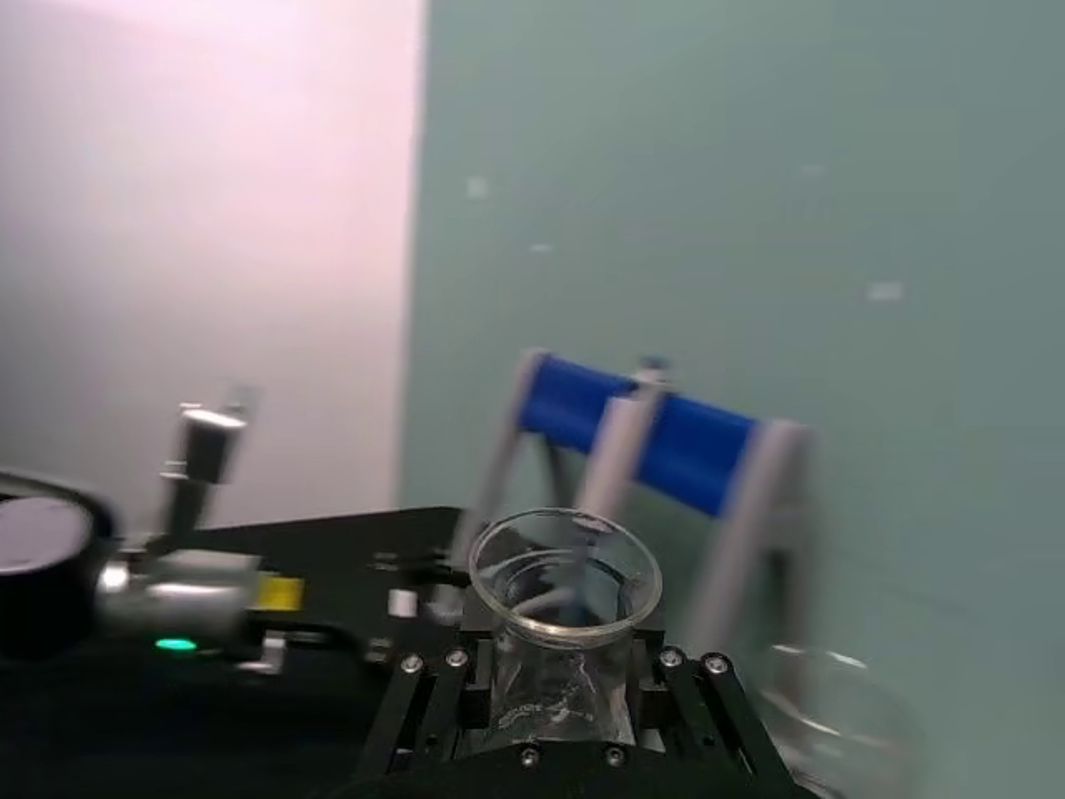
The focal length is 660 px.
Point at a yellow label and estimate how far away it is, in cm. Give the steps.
Pixel: (278, 591)
Edges: (259, 591), (302, 595)
Apparent span = sqrt((302 - 259)^2 + (595 - 591)^2) = 43 px
True span ≈ 2.5 cm
Distance = focal length * true span / apparent span = 660 * 2.5 / 43 = 38.4 cm
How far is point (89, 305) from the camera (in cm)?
90.9
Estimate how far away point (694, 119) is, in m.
0.576
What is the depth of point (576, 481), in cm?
67.6
